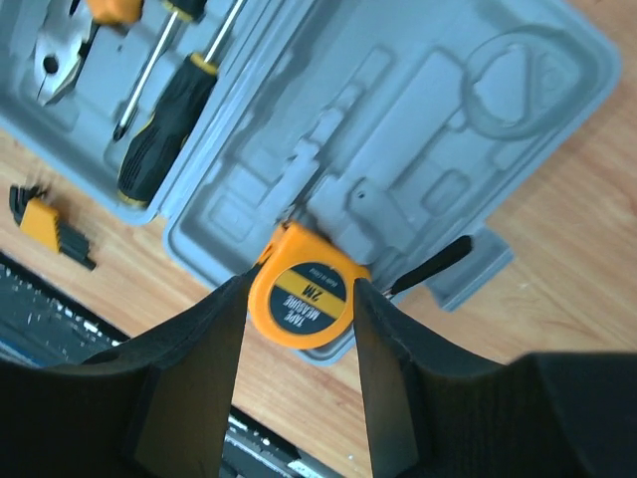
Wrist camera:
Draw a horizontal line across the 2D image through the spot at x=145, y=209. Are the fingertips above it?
no
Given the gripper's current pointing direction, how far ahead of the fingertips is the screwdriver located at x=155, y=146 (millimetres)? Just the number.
75
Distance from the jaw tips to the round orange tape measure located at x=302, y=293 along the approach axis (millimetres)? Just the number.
21
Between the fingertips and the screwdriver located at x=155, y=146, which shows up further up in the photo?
the screwdriver located at x=155, y=146
